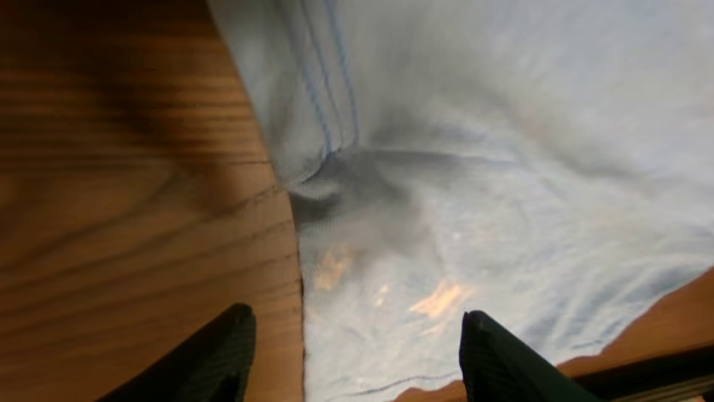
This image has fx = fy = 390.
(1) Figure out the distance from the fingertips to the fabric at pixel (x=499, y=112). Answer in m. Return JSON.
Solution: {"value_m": 0.067}
